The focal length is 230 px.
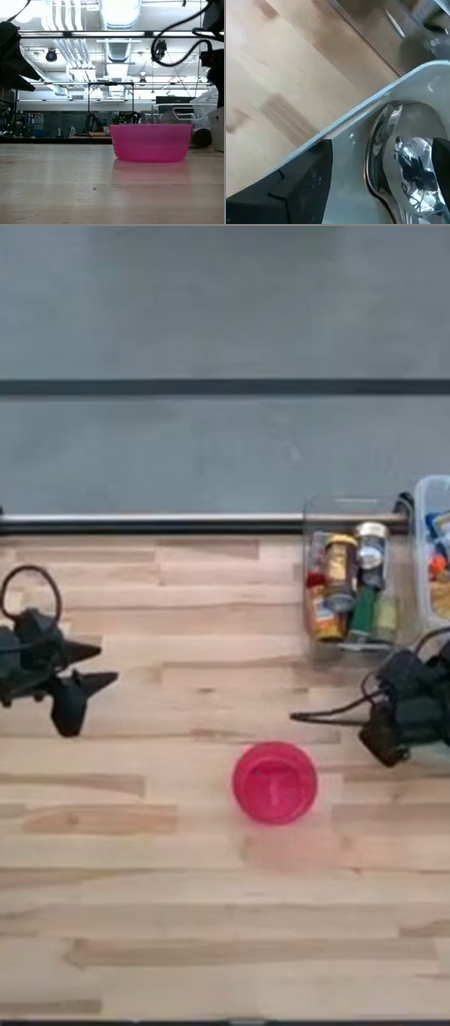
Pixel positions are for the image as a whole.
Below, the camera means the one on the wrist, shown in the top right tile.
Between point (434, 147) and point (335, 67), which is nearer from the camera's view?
point (434, 147)

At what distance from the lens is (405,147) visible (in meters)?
0.128

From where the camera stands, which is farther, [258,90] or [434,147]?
[258,90]

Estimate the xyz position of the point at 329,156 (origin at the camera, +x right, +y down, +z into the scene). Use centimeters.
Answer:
(-0.3, 1.8, 9.9)

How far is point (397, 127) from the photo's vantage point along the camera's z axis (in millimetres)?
129

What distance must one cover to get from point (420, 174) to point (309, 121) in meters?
0.088

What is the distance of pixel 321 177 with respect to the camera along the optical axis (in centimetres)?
8.7

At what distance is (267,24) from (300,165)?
0.143 meters

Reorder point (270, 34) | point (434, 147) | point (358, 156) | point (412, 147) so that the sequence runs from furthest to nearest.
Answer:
point (270, 34)
point (358, 156)
point (412, 147)
point (434, 147)

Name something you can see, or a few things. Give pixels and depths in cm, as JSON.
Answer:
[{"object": "grey tub", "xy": [438, 69], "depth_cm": 10.7}]

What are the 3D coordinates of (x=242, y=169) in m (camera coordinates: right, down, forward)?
(-0.065, 0.040, 0.169)

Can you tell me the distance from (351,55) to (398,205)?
0.116 meters

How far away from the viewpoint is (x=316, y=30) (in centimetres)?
18.9

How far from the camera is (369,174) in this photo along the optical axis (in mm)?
133

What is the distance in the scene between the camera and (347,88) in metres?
0.184

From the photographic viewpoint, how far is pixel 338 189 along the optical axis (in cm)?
16.4

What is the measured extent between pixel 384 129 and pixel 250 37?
0.124 meters

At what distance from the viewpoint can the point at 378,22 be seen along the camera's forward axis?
0.186m
